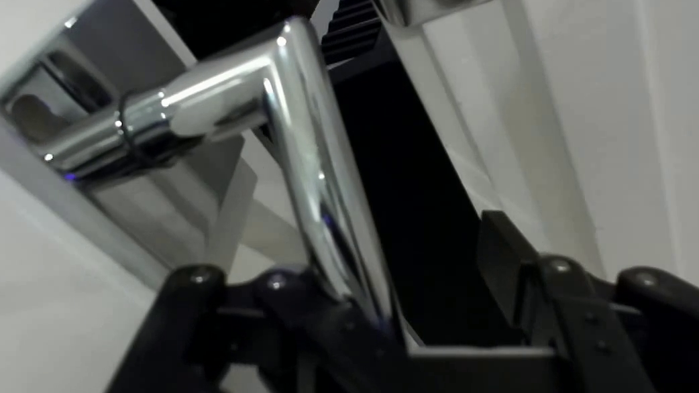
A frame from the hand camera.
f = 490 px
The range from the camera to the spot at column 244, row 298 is 0.119 m.
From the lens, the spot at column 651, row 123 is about 0.172 m away.
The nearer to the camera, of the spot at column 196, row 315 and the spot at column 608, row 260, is the spot at column 196, row 315.
